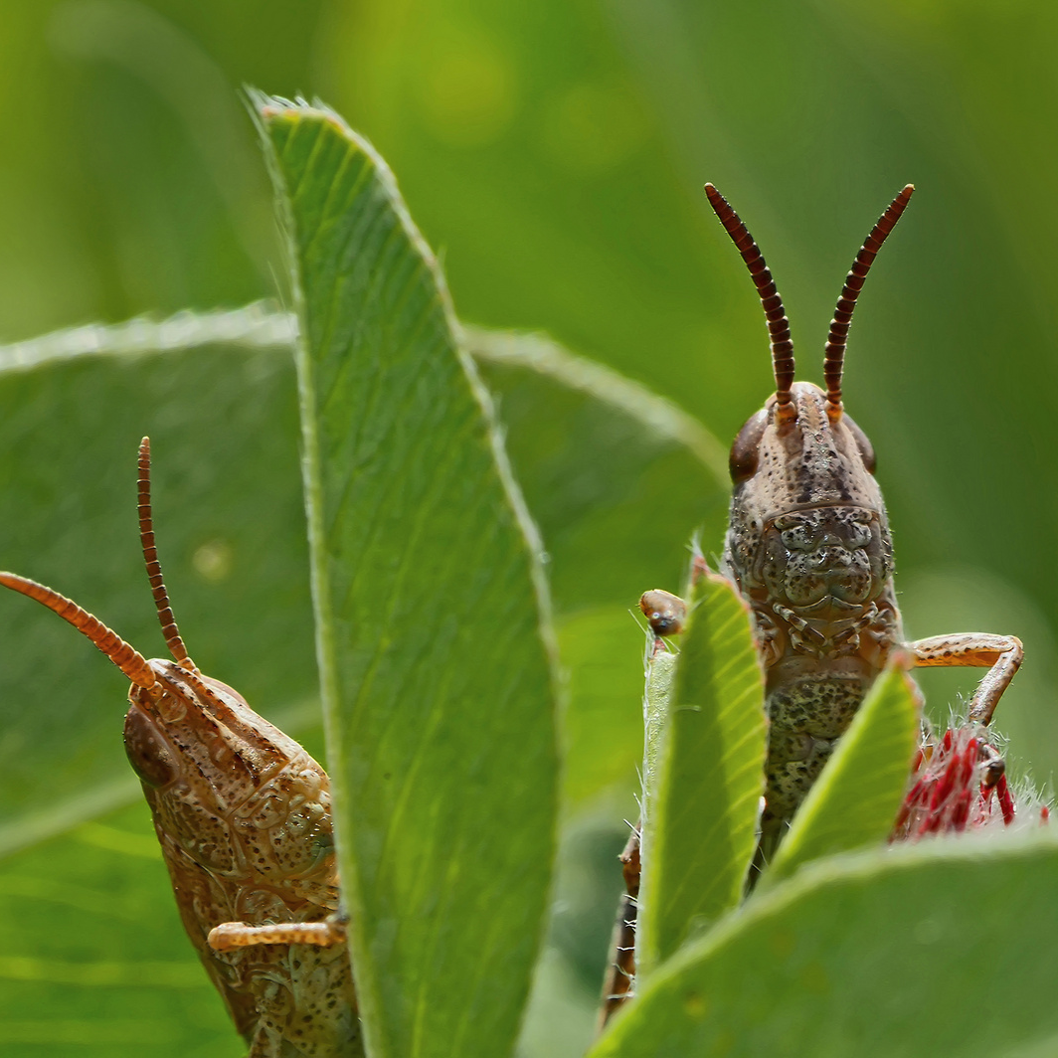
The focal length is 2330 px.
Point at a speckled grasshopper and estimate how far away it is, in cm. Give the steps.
Location: (808, 574)
Edges: (626, 998), (903, 191)
Size in the image = √((903 − 626)² + (998 − 191)²) = 853 px
Physical size ≈ 1.6 cm
Depth = focal length × physical size / size in the image = 2330 × 1.6 / 853 = 4.4 cm
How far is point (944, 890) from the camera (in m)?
0.028
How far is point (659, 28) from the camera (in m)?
0.064
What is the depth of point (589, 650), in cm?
5.3
